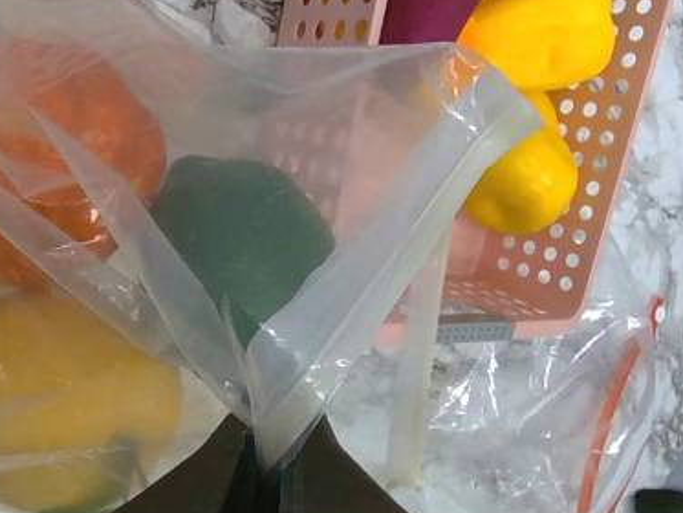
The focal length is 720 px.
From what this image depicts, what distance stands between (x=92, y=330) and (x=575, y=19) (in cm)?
29.5

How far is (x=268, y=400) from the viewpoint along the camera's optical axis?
0.393 ft

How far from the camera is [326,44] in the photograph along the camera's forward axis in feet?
1.031

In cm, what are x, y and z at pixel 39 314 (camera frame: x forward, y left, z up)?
(23.2, 10.0, -1.9)

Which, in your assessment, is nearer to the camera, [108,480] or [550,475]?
[108,480]

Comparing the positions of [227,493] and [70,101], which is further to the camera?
[70,101]

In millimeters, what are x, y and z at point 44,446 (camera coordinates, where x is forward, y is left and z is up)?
(227, 98, -62)

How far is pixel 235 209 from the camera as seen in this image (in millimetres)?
228

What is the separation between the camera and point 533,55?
15.42 inches

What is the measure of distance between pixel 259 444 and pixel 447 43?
228mm

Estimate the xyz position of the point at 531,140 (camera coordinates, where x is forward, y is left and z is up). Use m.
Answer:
(0.403, -0.104, 0.063)

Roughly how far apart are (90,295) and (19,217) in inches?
1.30

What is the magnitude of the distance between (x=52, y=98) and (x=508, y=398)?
43.9 centimetres

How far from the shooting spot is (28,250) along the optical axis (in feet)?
0.746

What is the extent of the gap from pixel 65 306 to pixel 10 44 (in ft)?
0.316

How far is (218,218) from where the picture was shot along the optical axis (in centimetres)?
22.6

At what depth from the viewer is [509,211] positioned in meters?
0.422

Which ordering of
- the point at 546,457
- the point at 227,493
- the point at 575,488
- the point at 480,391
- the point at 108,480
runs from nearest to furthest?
the point at 227,493, the point at 108,480, the point at 480,391, the point at 546,457, the point at 575,488

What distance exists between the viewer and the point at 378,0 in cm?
28.6

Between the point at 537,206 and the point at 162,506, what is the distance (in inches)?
14.34

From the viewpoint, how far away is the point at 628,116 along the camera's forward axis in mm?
421

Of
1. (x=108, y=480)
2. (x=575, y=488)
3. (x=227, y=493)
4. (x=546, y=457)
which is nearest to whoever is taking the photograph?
(x=227, y=493)

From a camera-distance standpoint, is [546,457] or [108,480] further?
[546,457]
